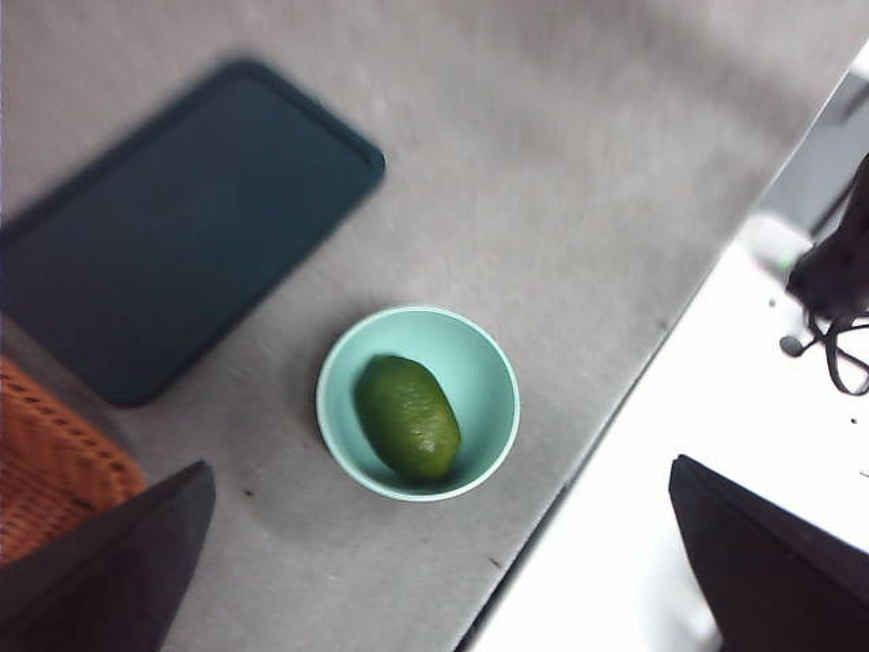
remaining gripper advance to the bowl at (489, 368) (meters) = 0.258
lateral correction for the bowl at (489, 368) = right
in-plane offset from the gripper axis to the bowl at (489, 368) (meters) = right 0.028, then down 0.093
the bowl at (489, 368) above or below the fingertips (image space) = above
